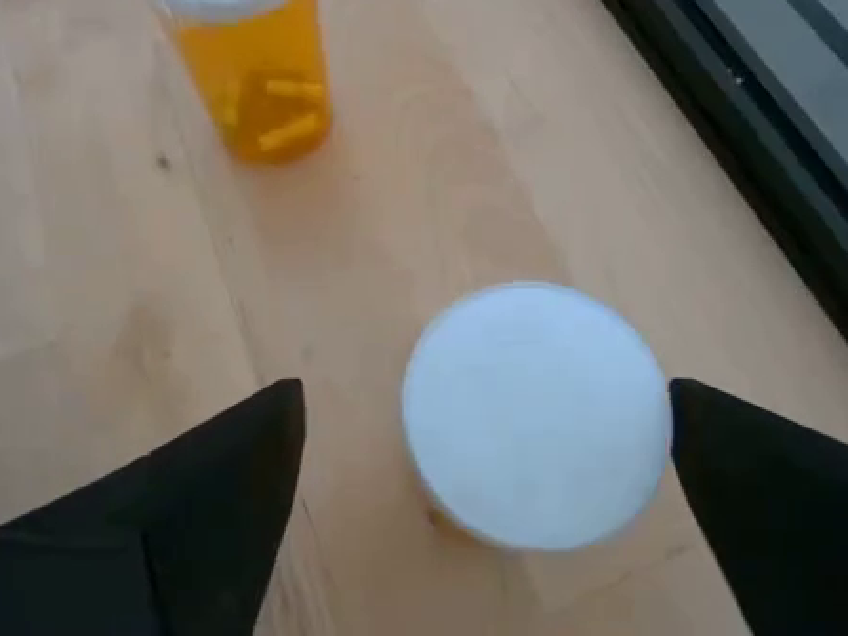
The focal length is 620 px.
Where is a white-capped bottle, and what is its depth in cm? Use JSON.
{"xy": [534, 414], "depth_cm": 10.0}
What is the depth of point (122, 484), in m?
0.067
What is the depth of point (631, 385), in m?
0.101
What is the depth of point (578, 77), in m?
0.216
